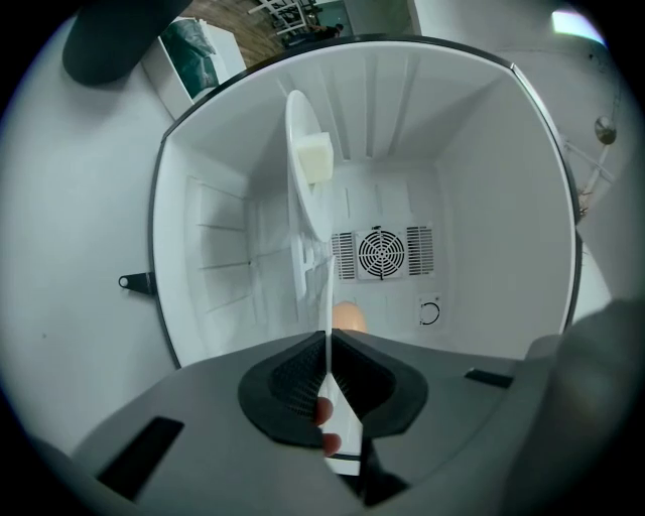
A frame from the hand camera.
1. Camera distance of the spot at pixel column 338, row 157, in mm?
243 mm
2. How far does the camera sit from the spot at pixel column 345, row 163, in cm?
25.9 cm
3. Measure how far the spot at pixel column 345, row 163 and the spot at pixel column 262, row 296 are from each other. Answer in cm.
31.7 cm
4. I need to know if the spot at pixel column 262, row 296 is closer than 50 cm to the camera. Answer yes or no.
yes
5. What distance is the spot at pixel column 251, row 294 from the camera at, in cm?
28.1 cm
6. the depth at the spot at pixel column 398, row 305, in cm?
26.5 cm
